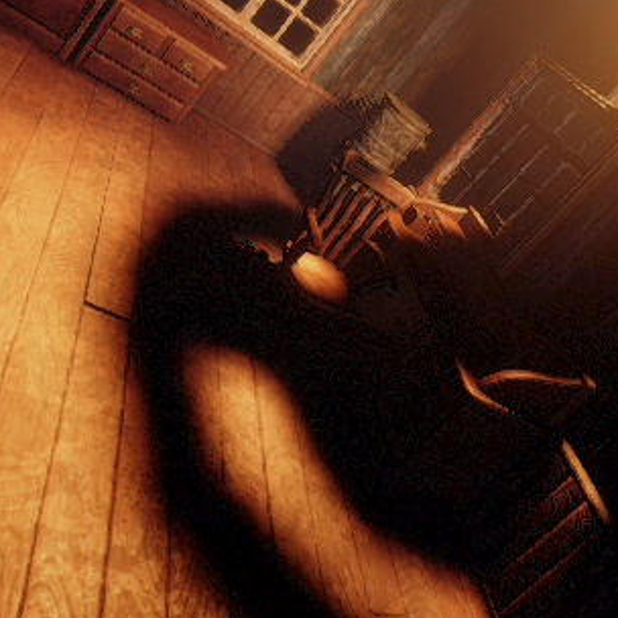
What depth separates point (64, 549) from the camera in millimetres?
2499

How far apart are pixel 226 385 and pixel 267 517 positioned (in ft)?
2.44

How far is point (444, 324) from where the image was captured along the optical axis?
3.75 meters

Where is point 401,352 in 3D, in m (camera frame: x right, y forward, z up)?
(0.74, 5.08, -0.31)

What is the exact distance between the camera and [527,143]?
13.1 m

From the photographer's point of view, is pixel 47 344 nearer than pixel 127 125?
Yes

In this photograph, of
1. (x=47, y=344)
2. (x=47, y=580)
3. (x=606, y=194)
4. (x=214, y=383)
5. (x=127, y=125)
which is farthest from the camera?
(x=127, y=125)

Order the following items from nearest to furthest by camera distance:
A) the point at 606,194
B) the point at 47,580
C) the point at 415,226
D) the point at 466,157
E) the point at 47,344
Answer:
the point at 47,580, the point at 47,344, the point at 606,194, the point at 415,226, the point at 466,157

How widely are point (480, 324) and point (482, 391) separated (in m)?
0.85

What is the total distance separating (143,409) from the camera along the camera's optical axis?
3.15 m

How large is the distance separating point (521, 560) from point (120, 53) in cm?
448

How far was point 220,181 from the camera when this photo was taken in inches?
210

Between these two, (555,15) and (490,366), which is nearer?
(490,366)

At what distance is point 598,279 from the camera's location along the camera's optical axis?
3832mm

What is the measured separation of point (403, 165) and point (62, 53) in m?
3.04

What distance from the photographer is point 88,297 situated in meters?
3.38

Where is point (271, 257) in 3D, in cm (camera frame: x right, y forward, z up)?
(-26, 498, 42)

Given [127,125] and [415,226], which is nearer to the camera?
[415,226]

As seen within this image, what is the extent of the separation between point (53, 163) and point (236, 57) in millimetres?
2429

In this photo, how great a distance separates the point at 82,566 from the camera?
8.20 feet

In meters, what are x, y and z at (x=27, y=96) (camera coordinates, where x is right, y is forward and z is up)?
(-1.81, 4.38, 1.41)

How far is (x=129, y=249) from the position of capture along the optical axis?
3.88 metres

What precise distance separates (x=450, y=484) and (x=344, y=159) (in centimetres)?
199
